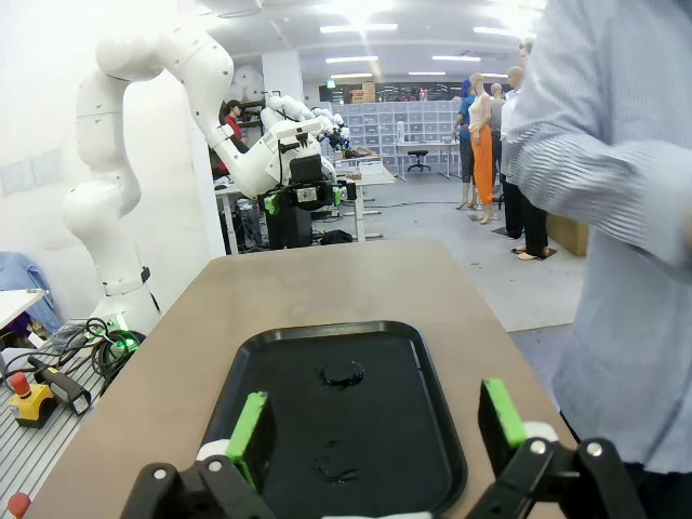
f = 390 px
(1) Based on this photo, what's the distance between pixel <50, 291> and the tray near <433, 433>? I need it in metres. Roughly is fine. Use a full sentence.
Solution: The real-world distance between pixel <50, 291> and the tray near <433, 433> is approximately 2.6 m.
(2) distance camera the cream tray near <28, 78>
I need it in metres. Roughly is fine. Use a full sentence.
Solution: There isn't a cream tray in this view.
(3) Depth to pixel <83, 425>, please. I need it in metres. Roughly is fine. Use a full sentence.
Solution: The camera's distance to pixel <83, 425> comes out to 0.4 m.
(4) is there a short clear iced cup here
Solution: No.
